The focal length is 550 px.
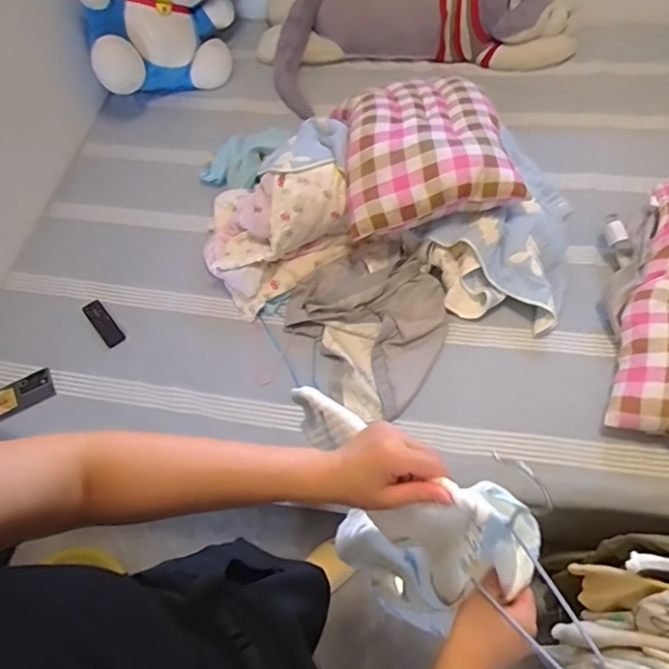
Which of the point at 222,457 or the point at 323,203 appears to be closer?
the point at 222,457

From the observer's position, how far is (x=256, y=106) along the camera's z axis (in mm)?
1668

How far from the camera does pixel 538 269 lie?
1.142m

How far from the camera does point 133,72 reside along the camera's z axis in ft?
5.122

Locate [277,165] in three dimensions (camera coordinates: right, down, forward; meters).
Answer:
(-0.122, -0.364, 1.182)

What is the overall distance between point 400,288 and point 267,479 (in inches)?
30.48

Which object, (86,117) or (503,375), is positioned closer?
(503,375)

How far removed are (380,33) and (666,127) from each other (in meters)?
0.844

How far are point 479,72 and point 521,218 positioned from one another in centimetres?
68.3

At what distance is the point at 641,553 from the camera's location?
0.725m

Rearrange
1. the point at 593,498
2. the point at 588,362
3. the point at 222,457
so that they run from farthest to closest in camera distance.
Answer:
the point at 588,362
the point at 593,498
the point at 222,457

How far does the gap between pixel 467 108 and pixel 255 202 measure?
52.6cm

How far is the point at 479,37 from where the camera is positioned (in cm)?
158.3

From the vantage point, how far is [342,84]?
165.1 centimetres

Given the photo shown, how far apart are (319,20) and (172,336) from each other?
104.5 cm

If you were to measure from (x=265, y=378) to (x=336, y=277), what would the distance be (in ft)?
0.919

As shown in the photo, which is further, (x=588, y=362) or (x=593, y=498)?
(x=588, y=362)

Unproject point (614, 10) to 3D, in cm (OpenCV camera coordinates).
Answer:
(101.6, -117.7, 196.6)

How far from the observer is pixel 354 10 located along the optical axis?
161.7 centimetres

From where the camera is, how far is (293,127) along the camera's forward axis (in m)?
1.498

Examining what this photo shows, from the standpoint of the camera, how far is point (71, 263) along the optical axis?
1.440 meters

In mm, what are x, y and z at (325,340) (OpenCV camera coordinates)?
(-20, 14, 1182)

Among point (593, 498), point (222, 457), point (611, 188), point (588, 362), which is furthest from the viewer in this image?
point (611, 188)
